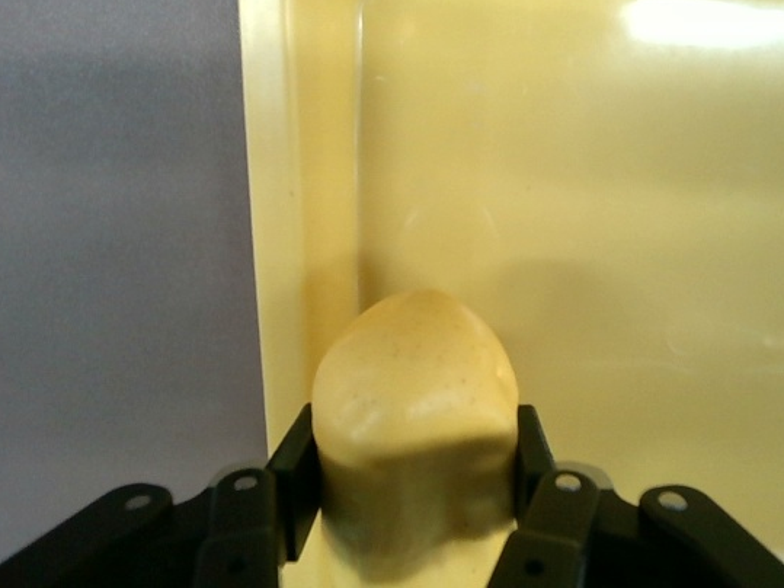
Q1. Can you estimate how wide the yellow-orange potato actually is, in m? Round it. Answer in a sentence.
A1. The width of the yellow-orange potato is 0.05 m.

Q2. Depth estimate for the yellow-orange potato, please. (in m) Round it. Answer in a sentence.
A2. The estimated depth of the yellow-orange potato from the camera is 0.13 m.

